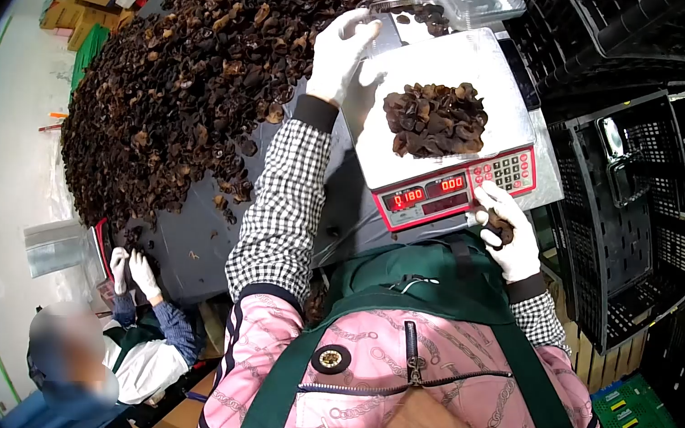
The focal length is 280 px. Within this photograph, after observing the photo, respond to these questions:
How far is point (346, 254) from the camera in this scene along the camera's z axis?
0.584m

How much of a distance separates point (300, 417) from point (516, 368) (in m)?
0.184

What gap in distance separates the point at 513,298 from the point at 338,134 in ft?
1.466

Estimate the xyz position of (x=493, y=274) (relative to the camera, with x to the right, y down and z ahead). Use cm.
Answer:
(24.8, 10.1, 40.4)

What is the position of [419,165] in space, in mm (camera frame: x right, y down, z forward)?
(118, -76, 417)

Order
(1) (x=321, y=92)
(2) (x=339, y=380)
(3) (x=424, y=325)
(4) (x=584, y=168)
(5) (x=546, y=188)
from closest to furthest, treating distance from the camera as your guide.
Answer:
(2) (x=339, y=380)
(3) (x=424, y=325)
(1) (x=321, y=92)
(4) (x=584, y=168)
(5) (x=546, y=188)

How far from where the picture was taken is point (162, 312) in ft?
2.311

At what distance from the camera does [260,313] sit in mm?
261

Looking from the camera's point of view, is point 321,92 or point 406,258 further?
point 406,258

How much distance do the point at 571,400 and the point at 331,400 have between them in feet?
0.665

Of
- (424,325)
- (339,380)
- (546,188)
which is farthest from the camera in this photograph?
(546,188)

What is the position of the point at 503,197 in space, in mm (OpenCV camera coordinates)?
(253, -29, 387)

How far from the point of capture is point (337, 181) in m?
0.566

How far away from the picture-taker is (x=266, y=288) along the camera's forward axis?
0.285 m

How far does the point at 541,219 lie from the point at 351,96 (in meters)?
1.048

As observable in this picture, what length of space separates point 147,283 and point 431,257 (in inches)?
33.13

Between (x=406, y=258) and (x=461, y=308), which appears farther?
(x=406, y=258)

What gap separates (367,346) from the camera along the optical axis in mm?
211

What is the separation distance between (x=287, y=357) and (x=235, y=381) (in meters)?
0.055

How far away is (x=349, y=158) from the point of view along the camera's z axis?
556 mm

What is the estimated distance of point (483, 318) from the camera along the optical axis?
0.233 meters

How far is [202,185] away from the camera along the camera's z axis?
67.0cm

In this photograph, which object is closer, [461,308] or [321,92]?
[461,308]
